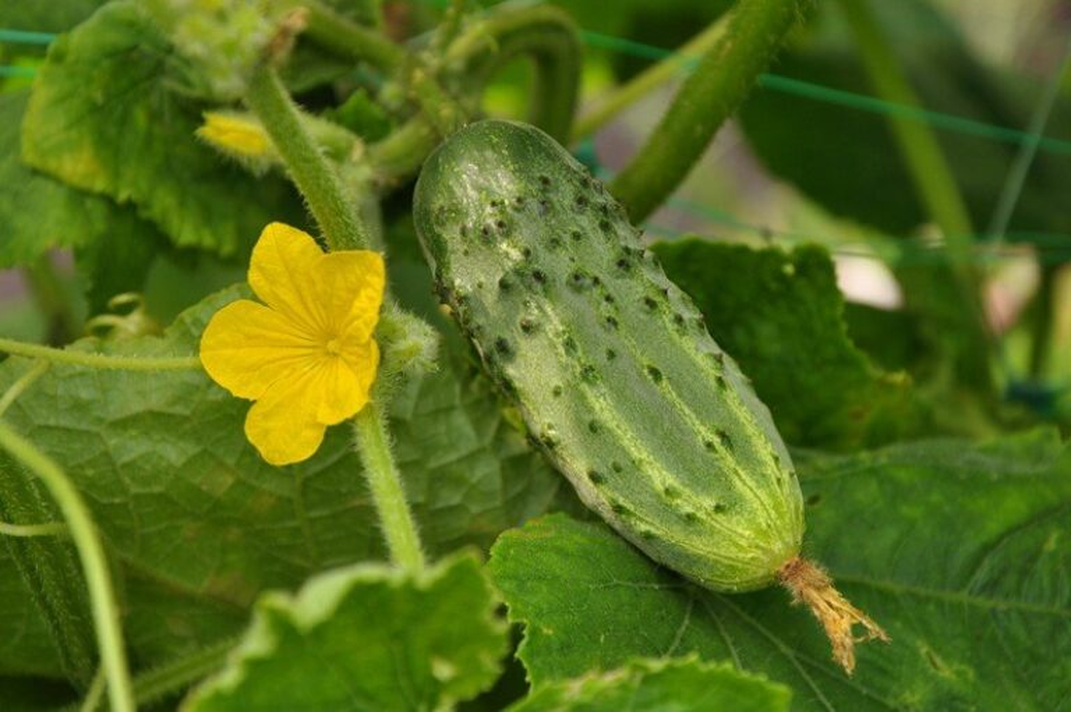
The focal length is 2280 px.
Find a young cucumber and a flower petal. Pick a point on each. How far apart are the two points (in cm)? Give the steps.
Young cucumber: at (611, 360), depth ≈ 40.6 cm
Flower petal: at (253, 347), depth ≈ 39.6 cm
Gap in the image plane ≈ 6.3 cm
Depth gap = 40.6 − 39.6 = 1.0 cm
Straight-line distance = √(gap in the image plane² + depth gap²) = √(6.3² + 1.0²) = 6.4 cm
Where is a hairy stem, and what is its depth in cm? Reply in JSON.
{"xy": [339, 238], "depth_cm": 40.6}
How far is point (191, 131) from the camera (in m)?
0.466
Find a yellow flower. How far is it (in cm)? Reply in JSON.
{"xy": [299, 340], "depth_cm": 39.7}
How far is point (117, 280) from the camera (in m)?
0.460
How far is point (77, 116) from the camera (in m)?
0.448
